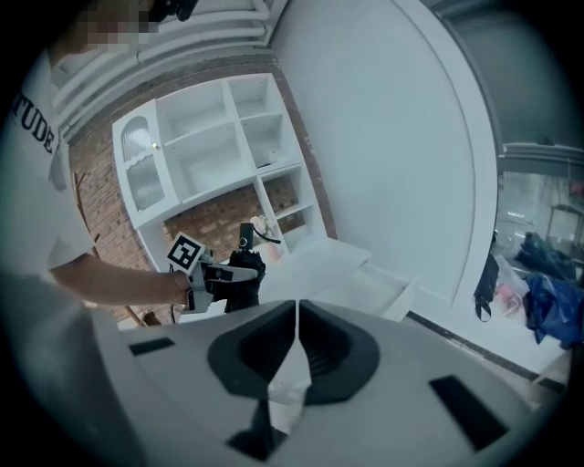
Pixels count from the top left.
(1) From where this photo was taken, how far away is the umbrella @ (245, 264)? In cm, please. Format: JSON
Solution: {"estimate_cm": 28.6}
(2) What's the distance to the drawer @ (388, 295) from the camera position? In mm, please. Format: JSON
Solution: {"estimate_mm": 501}
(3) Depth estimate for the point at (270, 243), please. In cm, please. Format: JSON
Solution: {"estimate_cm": 81.1}
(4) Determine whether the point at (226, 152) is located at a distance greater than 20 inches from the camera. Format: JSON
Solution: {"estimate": true}
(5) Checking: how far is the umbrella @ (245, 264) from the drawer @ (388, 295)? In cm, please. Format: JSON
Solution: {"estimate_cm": 58.3}
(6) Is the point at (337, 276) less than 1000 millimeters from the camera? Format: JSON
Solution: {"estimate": true}
